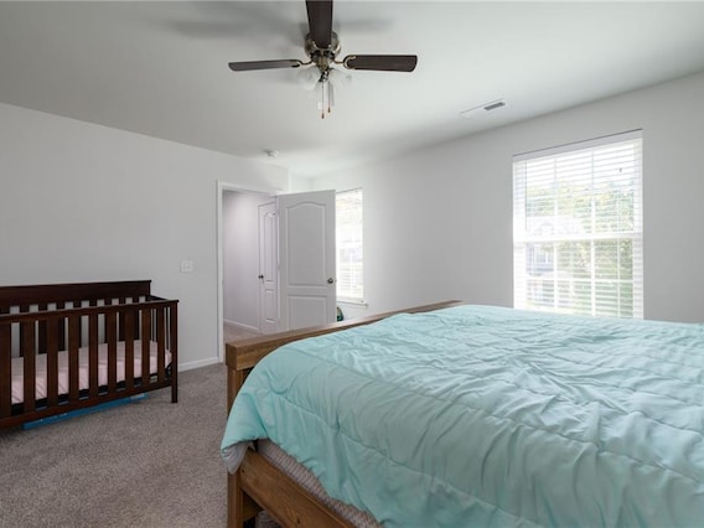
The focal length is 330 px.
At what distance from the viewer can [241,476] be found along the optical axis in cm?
128

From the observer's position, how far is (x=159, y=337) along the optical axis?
2577mm

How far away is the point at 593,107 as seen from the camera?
2805 mm

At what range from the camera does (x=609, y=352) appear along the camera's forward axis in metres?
1.31

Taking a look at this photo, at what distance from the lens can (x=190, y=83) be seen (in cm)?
230

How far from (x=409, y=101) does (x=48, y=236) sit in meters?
3.27

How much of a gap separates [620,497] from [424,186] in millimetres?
3580

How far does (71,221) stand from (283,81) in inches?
90.3

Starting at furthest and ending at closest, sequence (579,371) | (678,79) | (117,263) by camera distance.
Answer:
(117,263), (678,79), (579,371)

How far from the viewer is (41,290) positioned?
2.60 metres

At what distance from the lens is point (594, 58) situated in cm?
219

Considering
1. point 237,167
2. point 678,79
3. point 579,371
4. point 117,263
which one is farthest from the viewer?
point 237,167

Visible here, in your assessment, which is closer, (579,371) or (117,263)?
(579,371)

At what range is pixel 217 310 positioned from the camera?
3.77 m

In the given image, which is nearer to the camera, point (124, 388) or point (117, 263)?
point (124, 388)

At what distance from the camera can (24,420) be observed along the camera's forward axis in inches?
76.3

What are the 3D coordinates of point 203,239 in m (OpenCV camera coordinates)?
(-1.71, -0.28, 3.68)

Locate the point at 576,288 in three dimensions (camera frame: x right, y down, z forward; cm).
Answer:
(193, 21, 293)

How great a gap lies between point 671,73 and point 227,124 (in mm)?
3448

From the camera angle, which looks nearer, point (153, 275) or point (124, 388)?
point (124, 388)

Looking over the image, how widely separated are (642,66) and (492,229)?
5.06ft

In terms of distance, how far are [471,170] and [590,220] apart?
1.16 metres

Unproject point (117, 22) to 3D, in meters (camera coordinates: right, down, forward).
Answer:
(-1.27, -1.29, 1.69)
